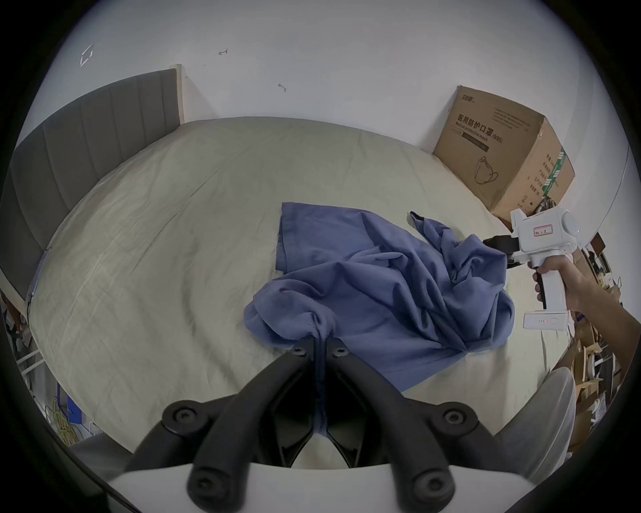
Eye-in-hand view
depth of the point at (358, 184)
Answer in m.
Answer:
0.393 m.
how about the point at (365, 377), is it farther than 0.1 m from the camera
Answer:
Nope.
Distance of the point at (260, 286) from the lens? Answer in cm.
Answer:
20.6 cm.
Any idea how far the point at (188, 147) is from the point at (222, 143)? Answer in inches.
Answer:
4.6 in.
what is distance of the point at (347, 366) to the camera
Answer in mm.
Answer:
74 mm.
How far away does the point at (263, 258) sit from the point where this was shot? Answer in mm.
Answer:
231 mm.
